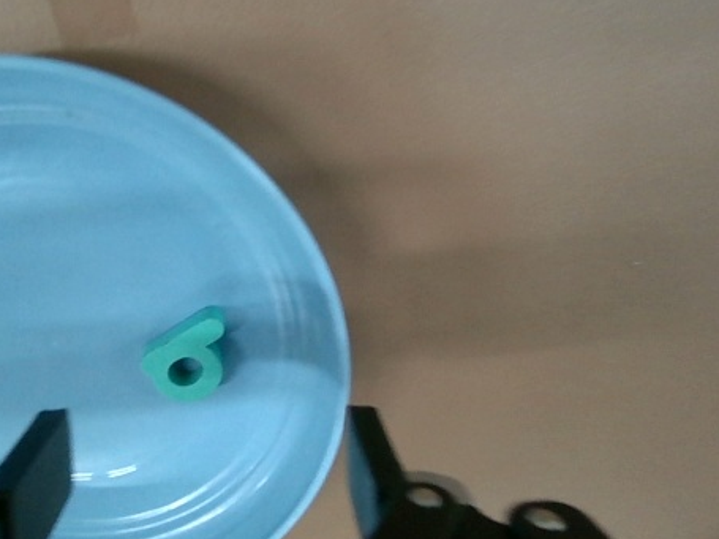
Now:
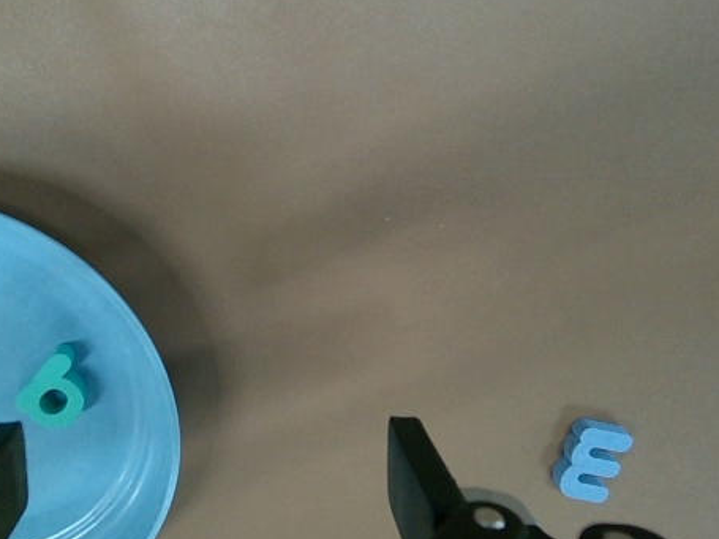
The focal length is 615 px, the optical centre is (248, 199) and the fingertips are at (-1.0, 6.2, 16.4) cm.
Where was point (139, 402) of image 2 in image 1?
[285, 395]
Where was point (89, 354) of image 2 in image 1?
[240, 326]
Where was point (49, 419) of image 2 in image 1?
[174, 391]
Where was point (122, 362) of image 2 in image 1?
[276, 345]
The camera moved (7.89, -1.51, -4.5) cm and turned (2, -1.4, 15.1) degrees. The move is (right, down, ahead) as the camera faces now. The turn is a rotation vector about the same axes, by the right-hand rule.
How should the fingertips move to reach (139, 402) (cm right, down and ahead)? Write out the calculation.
In image 1: (285, 395)
Lens distortion: small
Corrected for the turn = (285, 395) rotated by (-2, 1.4, -15.1) degrees = (354, 401)
Shift in x = 354 - 139 = 215 px
Pixels from centre = 354 - 248 = 106 px
Depth = (focal length * move right - pixels from centre * move ahead) / shift = (615 * 7.89 - 106 * (-4.5)) / 215 = (4852.35 - (-477)) / 215 = 5329.35 / 215 = 24.8 cm
Right of the camera = (x - centre x) * depth / focal length = (139 - 248) * 24.8 / 615 = -4.4 cm
Down from the camera = (y - centre y) * depth / focal length = (402 - 199) * 24.8 / 615 = 8.2 cm
Offset = (right, down, depth) - fingertips = (-4.4, 8.2, 24.8) - (-1.0, 6.2, 16.4) = (-3.4, 2.0, 8.4) cm
Between the fingers? no
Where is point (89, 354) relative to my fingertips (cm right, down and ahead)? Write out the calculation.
In image 1: (240, 326)
Lens distortion: small
Corrected for the turn = (240, 326) rotated by (-2, 1.4, -15.1) degrees = (291, 344)
Shift in x = 291 - 89 = 202 px
Pixels from centre = 291 - 248 = 43 px
Depth = (focal length * move right - pixels from centre * move ahead) / shift = (615 * 7.89 - 43 * (-4.5)) / 202 = (4852.35 - (-193.5)) / 202 = 5045.85 / 202 = 25.0 cm
Right of the camera = (x - centre x) * depth / focal length = (89 - 248) * 25.0 / 615 = -6.5 cm
Down from the camera = (y - centre y) * depth / focal length = (354 - 199) * 25.0 / 615 = 6.3 cm
Offset = (right, down, depth) - fingertips = (-6.5, 6.3, 25.0) - (-1.0, 6.2, 16.4) = (-5.5, 0.1, 8.6) cm
Between the fingers? no
